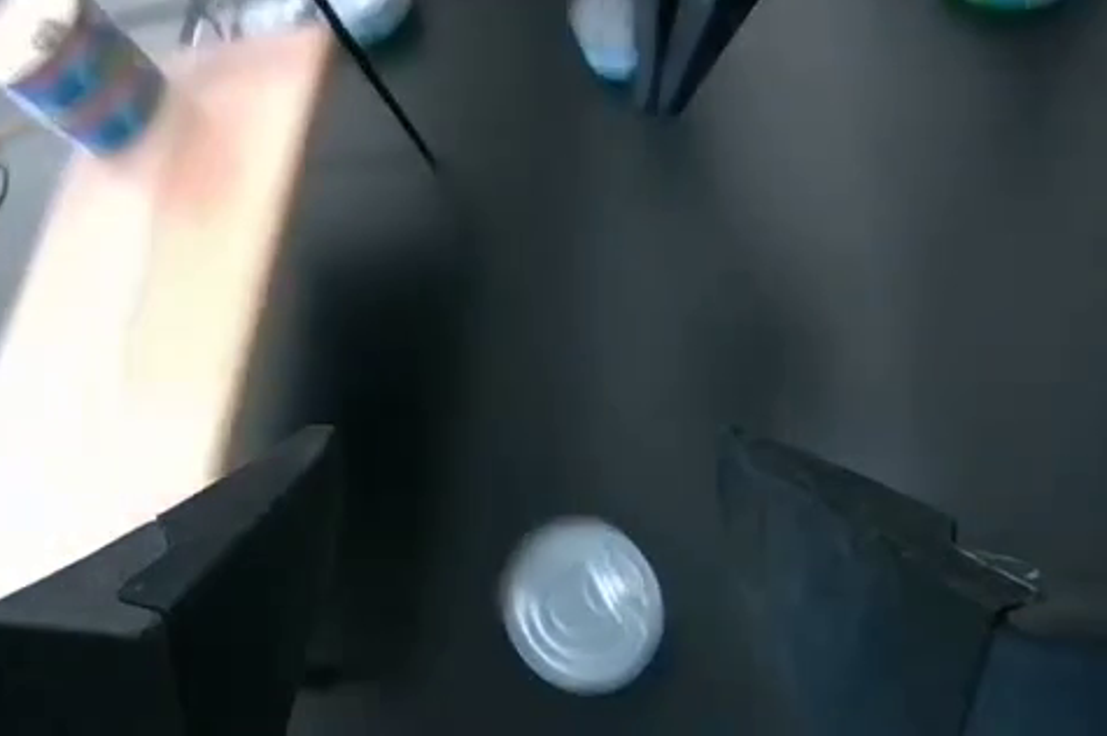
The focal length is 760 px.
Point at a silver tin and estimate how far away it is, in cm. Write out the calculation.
Pixel: (583, 602)
Edge pixels: (525, 662), (637, 550)
Apparent size = √((637 − 525)² + (662 − 550)²) = 158 px
Actual size ≈ 8.9 cm
Depth = focal length × actual size / apparent size = 760 × 8.9 / 158 = 42.8 cm
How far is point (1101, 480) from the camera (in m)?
0.380
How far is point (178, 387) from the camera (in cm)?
42.9
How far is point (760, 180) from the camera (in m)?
0.512
